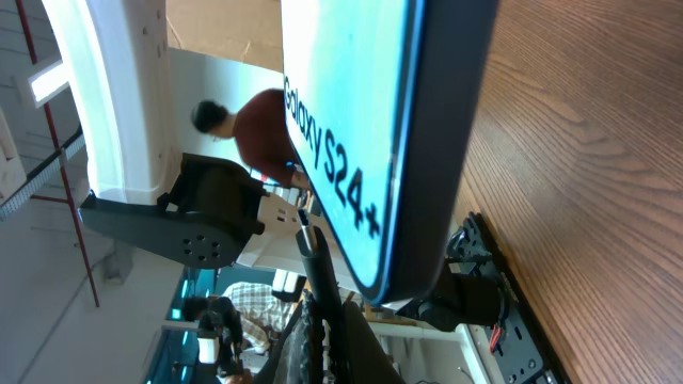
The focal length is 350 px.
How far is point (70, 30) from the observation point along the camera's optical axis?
19.2 cm

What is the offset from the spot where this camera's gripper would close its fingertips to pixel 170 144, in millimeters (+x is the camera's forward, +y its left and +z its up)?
(167, 128, 70)

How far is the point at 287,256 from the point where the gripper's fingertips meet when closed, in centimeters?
22.8

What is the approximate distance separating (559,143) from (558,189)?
0.059m

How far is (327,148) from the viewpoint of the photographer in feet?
0.188

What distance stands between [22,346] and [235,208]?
13.201 feet

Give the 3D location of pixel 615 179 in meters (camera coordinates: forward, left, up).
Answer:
(0.349, -0.283, 0.011)

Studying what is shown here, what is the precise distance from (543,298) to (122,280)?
437.2 cm

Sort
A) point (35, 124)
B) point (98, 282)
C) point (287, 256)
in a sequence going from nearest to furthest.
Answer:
point (287, 256) < point (35, 124) < point (98, 282)

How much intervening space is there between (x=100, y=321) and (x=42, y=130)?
2.004 m

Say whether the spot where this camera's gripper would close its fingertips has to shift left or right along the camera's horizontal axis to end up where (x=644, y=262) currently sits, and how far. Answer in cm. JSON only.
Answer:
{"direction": "right", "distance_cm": 27.7}

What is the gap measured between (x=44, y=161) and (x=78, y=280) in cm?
163.1

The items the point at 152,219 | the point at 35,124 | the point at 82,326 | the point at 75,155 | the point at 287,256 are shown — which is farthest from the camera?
the point at 82,326

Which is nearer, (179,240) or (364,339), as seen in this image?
(364,339)

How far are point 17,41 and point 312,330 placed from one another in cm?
376.9

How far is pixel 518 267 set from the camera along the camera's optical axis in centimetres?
45.8

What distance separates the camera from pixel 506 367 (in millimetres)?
412

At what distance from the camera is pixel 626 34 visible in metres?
0.367

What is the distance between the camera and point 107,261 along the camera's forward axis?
3.795m

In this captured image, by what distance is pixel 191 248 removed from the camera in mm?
292

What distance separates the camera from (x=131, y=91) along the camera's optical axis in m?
0.214

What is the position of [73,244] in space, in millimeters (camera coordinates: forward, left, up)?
(3535, 2737, -560)

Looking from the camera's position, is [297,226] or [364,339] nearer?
[364,339]

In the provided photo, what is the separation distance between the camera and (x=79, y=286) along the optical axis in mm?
3601

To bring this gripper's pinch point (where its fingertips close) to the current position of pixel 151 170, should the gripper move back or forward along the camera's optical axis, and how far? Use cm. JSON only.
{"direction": "forward", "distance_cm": 16.1}

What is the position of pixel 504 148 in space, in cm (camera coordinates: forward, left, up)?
(53.2, -25.6, 6.5)

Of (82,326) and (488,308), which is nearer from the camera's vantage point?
(488,308)
